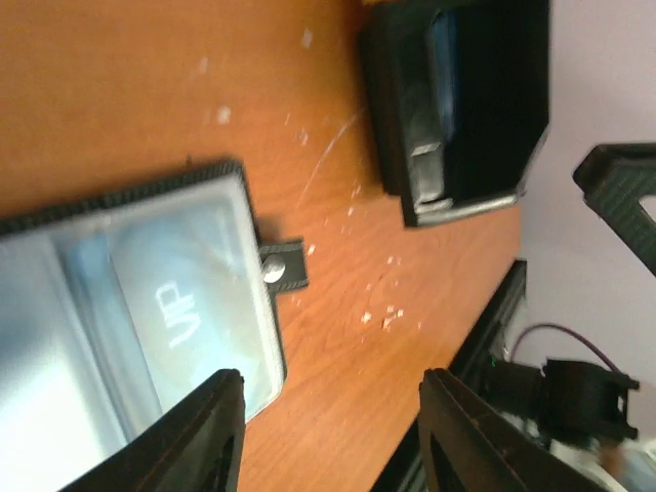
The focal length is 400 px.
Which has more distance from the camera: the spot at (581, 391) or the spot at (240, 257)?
The spot at (581, 391)
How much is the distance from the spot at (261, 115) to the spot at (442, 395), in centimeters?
13.6 cm
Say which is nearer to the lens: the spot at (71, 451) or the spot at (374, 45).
The spot at (71, 451)
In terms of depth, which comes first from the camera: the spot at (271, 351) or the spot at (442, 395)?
The spot at (442, 395)
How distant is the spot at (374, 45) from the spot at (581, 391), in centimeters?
39.7 cm
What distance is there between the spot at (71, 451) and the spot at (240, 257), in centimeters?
7.6 cm
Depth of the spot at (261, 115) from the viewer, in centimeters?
17.1 cm
